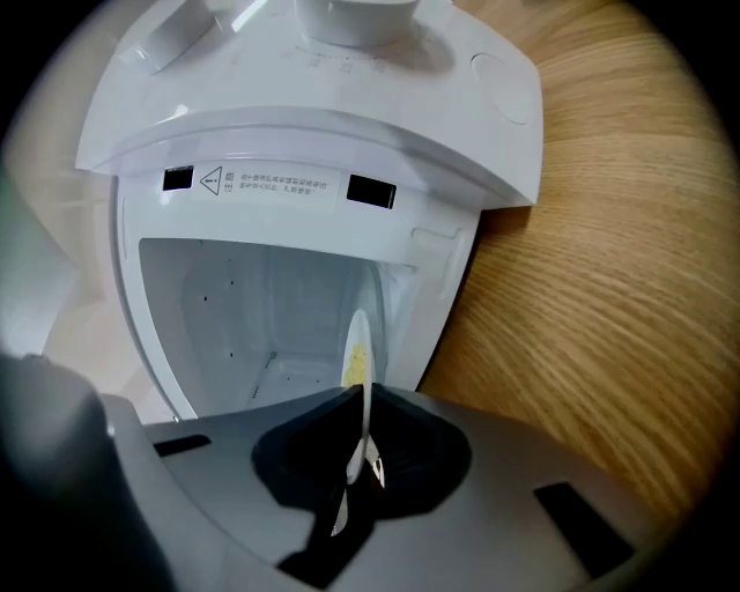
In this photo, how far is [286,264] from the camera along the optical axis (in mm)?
308

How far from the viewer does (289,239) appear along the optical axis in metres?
0.077

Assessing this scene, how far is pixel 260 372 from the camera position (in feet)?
0.999

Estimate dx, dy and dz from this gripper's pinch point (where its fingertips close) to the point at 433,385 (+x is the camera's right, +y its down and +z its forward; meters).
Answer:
(0.070, 0.032, 0.048)

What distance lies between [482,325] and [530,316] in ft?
0.119

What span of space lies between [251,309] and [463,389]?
0.328 meters

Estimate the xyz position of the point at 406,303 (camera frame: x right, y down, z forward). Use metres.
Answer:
(0.024, 0.003, 0.111)

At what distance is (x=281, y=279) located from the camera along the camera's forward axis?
31.6 centimetres

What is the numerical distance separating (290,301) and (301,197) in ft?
0.992

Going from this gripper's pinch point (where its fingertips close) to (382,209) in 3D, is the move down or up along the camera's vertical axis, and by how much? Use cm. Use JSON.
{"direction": "up", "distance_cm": 9.6}

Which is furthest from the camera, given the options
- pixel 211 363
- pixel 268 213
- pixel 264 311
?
pixel 264 311

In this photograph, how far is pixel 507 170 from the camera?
5.4cm

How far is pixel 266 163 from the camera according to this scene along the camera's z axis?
0.058 m

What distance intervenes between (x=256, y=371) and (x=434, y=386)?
31.8 centimetres

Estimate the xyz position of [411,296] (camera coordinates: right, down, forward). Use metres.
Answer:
(0.026, -0.002, 0.107)

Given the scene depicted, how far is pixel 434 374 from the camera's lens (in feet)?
0.513

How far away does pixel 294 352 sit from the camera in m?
0.385

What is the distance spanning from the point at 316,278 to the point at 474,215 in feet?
0.969

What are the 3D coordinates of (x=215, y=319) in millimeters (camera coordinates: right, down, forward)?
(-205, 27, 188)

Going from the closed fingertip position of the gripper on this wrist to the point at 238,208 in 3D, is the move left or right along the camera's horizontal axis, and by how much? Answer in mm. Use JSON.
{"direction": "left", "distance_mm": 54}

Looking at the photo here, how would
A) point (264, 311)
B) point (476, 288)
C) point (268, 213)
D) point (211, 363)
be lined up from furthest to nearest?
point (264, 311), point (211, 363), point (476, 288), point (268, 213)

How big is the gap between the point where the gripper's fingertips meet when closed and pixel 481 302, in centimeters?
10.2

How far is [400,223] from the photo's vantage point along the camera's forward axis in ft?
0.269

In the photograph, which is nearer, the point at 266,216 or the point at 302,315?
the point at 266,216

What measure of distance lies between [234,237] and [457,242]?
120mm

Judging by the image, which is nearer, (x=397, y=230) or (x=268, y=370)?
(x=397, y=230)

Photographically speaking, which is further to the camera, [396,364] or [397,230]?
[396,364]
